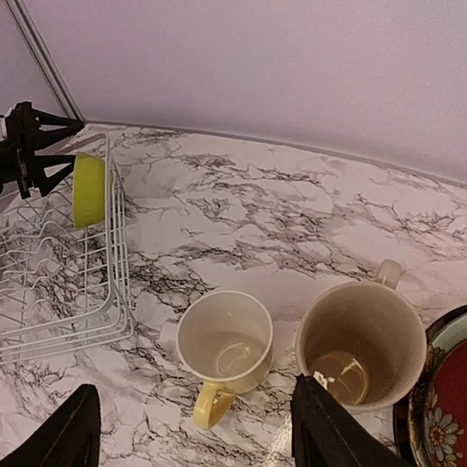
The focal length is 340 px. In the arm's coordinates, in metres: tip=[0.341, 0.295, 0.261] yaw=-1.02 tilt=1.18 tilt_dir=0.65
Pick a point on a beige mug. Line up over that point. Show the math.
Beige mug: pixel (224, 338)
Going straight down, the gripper lands at: (255, 446)
Gap right in the image: about -0.020 m
Gap up in the image: about 0.109 m
Image right, in the arm's axes = (cos(yaw), sin(yaw)) = (cos(-1.02), sin(-1.02)) = (0.523, -0.852)
Image up, in the arm's axes = (-sin(yaw), cos(yaw)) = (0.852, 0.523)
Move = gap right * image right + gap up * image up = -0.020 * (0.523, -0.852) + 0.109 * (0.852, 0.523) = (0.082, 0.074) m
Target = tip + move = (0.341, 0.295) + (0.082, 0.074) = (0.423, 0.369) m
Length of the move = sqrt(0.082^2 + 0.074^2) = 0.110 m
Lined up to begin with (within 0.02 m)? 0.110 >= 0.02, so no
